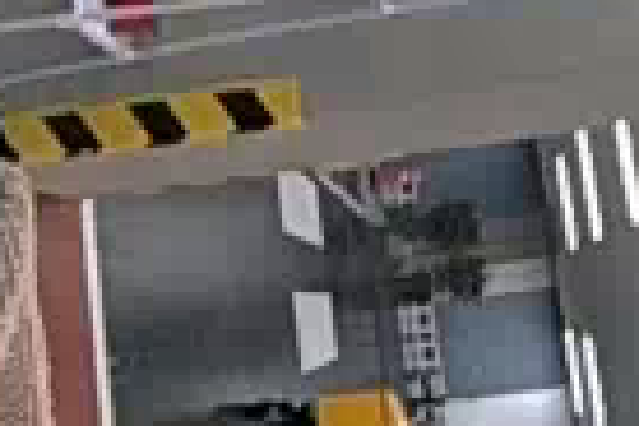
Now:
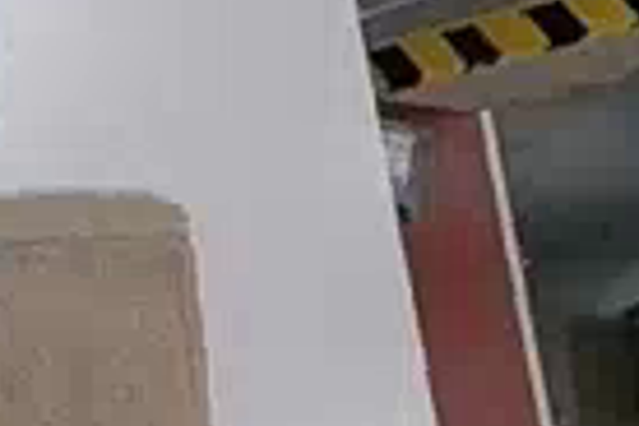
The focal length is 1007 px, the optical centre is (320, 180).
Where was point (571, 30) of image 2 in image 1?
[172, 130]
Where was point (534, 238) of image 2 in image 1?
[125, 337]
